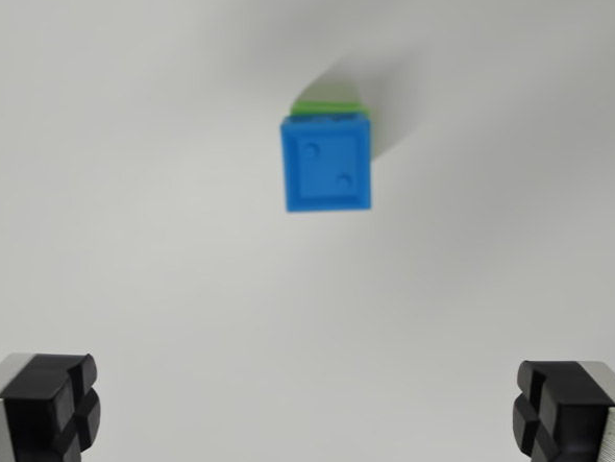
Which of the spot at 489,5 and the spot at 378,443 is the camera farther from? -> the spot at 378,443
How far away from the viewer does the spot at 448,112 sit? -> 0.408 meters
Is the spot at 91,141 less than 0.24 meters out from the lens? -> no
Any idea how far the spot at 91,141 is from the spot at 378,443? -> 0.376 meters
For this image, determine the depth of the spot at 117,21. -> 0.397 meters
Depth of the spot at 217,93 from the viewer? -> 0.411 meters
